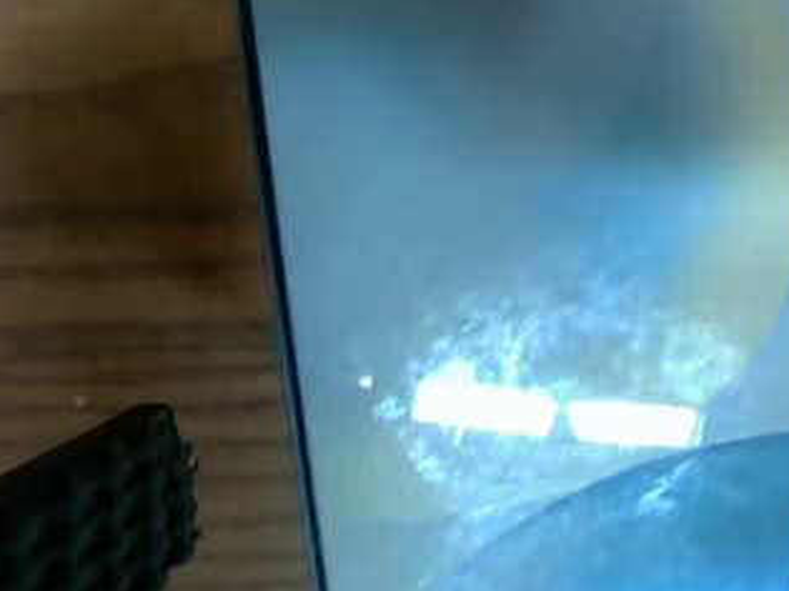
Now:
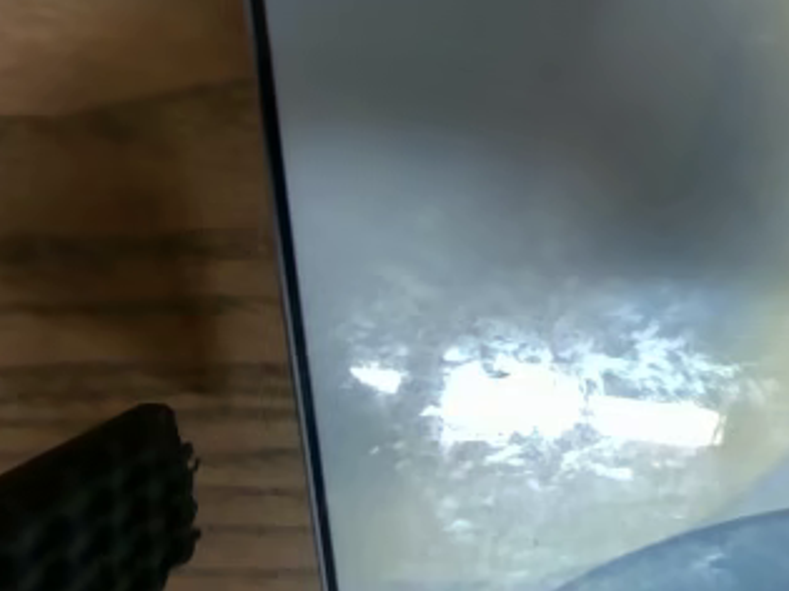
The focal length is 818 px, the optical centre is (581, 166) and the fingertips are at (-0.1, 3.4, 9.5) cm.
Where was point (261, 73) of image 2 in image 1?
[248, 65]
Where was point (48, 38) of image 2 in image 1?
[50, 20]
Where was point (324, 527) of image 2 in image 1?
[306, 474]
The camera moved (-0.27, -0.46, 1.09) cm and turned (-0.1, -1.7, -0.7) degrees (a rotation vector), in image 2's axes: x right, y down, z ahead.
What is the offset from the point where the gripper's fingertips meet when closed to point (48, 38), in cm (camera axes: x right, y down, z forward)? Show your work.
Same point in image 1: (50, 20)
Lens distortion: small
With the camera's turn undone = (50, 20) rotated by (0.1, 1.7, 0.7) degrees = (85, 15)
Parallax in x = 85 - 48 = 37 px
Pixels from centre = 85 - 581 = -496 px
Depth = (focal length * move right - pixels from centre * move ahead) / parallax = (818 * (-0.27) - (-496) * 1.09) / 37 = (-220.86 - (-540.64)) / 37 = 319.78 / 37 = 8.6 cm
Right of the camera = (x - centre x) * depth / focal length = (48 - 581) * 8.6 / 818 = -5.6 cm
Down from the camera = (y - centre y) * depth / focal length = (38 - 166) * 8.6 / 818 = -1.3 cm
From the fingertips = (right, down, depth) - fingertips = (-5.6, -1.3, 8.6) - (-0.1, 3.4, 9.5) = (-5.5, -4.7, -0.9) cm
Between the fingers? no
